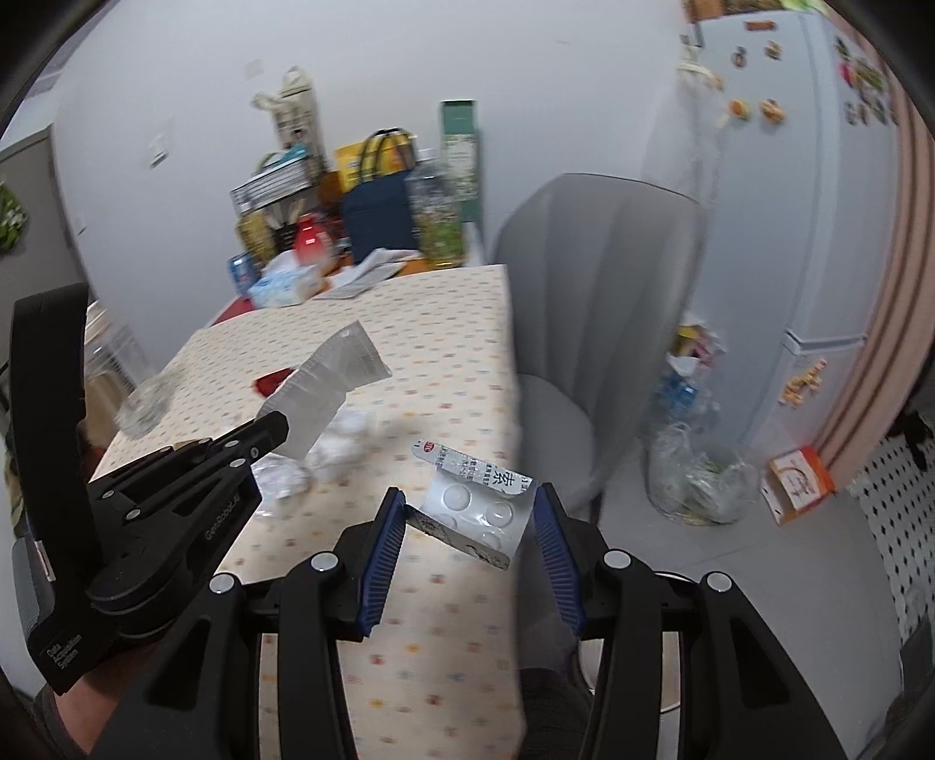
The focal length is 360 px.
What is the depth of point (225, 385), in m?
0.458
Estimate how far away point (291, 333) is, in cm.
54.0
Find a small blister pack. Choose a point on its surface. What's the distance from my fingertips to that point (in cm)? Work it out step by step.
Where the fingertips would meet: pixel (470, 499), depth ≈ 12.9 cm
Small blister pack: pixel (475, 507), depth ≈ 13.3 cm
Forward = object depth - fingertip depth = 13.3 - 12.9 = 0.4 cm
Right of the fingertips ≈ 0.2 cm
Down from the fingertips ≈ 0.4 cm
Distance = √(forward² + right² + down²) = √(0.4² + 0.2² + 0.4²) = 0.6 cm
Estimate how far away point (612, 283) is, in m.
0.581
